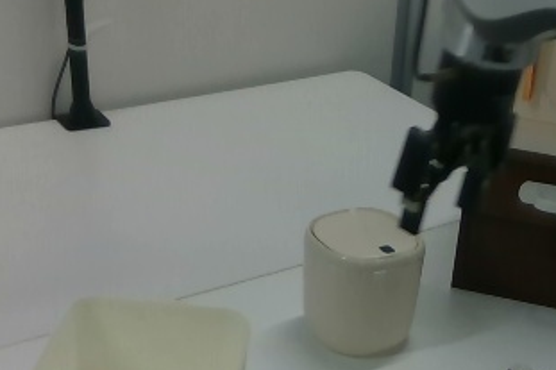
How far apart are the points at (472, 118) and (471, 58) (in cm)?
5.6
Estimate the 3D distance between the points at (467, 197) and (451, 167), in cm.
9.5
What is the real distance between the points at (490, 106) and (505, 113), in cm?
2.1
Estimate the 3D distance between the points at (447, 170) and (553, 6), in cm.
25.2
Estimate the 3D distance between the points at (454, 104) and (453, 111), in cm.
0.7
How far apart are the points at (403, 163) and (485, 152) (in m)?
0.10
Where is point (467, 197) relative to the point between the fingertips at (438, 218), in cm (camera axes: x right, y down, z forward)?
2.9, -2.4, 2.3
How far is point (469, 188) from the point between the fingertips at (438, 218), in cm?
4.8
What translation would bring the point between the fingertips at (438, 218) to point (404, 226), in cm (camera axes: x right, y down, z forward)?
-3.4, 1.1, -4.3
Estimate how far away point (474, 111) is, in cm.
95.1
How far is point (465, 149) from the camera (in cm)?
98.2
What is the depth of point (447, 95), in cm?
95.4
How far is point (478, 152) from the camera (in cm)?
102.0
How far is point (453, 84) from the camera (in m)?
0.95
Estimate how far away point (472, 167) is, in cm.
106.1
